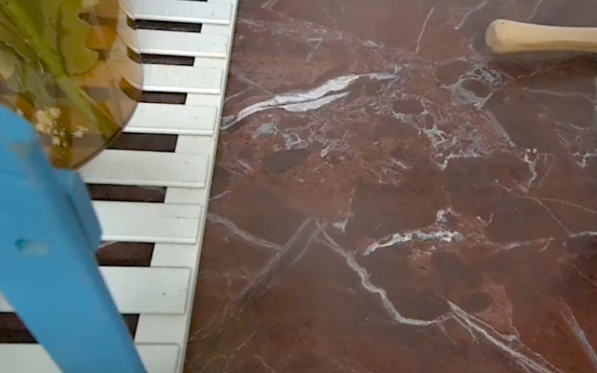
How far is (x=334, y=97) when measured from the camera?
1.064 feet

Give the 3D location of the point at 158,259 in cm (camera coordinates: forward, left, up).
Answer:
(23.7, 6.2, -3.0)

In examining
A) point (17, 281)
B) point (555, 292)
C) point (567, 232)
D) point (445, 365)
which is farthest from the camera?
point (567, 232)

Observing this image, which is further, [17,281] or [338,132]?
[338,132]

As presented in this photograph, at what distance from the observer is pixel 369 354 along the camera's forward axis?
0.232m

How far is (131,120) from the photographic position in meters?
0.281

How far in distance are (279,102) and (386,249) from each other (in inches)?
4.49

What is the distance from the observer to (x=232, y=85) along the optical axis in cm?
32.6

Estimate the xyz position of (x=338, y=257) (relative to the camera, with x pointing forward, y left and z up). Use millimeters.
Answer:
(259, -21, -33)

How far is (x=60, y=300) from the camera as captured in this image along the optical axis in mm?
118

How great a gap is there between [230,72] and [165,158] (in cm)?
9.0

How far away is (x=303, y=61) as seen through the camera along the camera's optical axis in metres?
0.343

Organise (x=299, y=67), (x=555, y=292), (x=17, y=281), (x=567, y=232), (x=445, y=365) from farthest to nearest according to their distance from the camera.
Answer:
(x=299, y=67) > (x=567, y=232) > (x=555, y=292) > (x=445, y=365) > (x=17, y=281)

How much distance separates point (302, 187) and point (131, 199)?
0.088 metres

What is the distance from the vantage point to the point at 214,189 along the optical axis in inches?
11.01

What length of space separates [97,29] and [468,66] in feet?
0.781

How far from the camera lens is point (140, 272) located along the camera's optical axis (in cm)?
23.0

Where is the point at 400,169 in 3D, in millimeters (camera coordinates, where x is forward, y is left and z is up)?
(293, -61, 10)

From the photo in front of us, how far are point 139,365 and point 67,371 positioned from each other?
0.019 m

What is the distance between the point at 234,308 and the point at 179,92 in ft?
0.407

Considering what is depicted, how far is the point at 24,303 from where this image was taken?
0.388 ft

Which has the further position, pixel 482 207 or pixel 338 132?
pixel 338 132

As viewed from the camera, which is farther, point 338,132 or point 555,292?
point 338,132
